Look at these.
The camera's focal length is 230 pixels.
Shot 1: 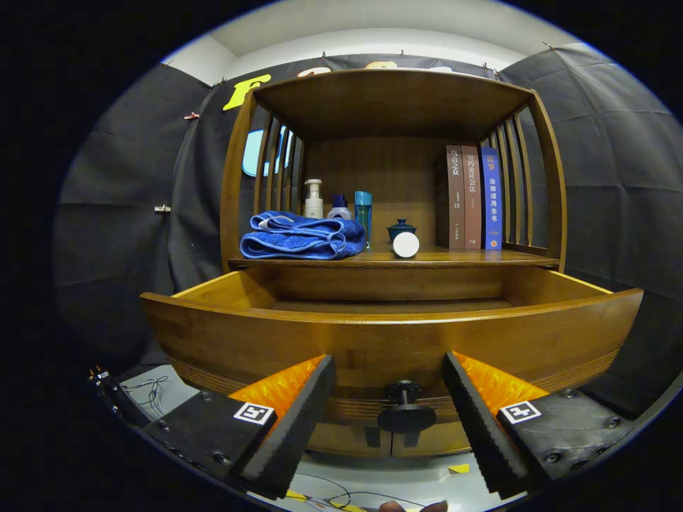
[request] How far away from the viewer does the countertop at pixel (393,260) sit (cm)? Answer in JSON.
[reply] {"answer_cm": 30.1}
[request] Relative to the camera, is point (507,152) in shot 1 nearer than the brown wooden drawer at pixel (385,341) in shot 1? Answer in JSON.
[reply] {"answer": false}
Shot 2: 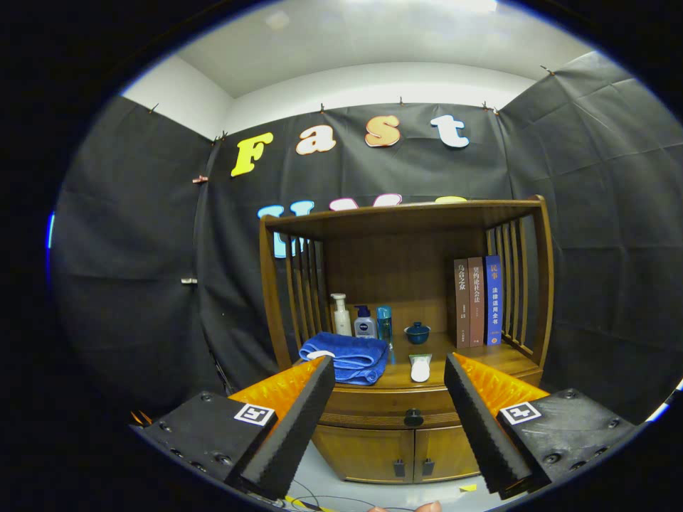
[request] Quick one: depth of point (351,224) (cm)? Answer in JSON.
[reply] {"answer_cm": 50.2}
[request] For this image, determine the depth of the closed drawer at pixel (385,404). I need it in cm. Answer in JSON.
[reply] {"answer_cm": 36.6}
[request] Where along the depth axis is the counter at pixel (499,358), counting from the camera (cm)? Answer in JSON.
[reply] {"answer_cm": 38.0}
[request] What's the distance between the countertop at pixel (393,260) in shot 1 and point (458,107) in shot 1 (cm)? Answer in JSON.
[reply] {"answer_cm": 42.8}
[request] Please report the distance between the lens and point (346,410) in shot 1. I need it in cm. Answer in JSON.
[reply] {"answer_cm": 14.6}
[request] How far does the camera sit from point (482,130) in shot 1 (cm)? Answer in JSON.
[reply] {"answer_cm": 45.3}
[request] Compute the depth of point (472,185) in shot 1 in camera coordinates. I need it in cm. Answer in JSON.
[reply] {"answer_cm": 42.0}
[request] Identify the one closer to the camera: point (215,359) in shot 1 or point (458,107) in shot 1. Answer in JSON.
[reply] {"answer": "point (215,359) in shot 1"}
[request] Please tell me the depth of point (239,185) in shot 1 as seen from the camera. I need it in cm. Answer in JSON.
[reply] {"answer_cm": 35.5}
